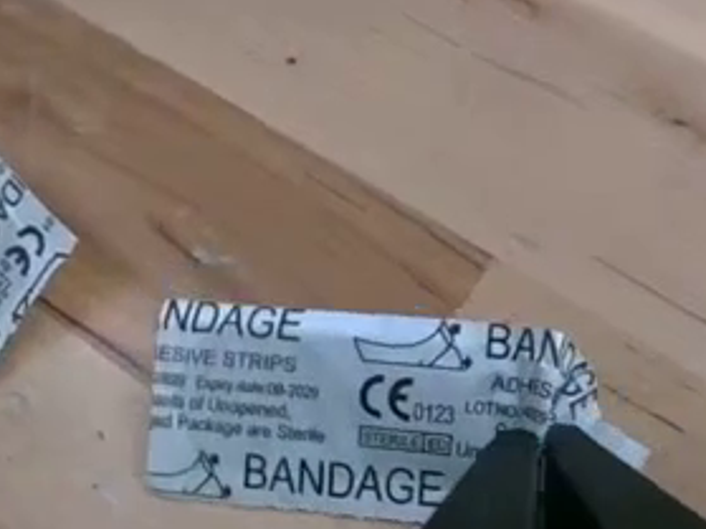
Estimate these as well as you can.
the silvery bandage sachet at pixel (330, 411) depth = 95 mm.
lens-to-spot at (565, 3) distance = 103 mm.
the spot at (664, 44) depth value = 99 mm.
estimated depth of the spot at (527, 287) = 93 mm.
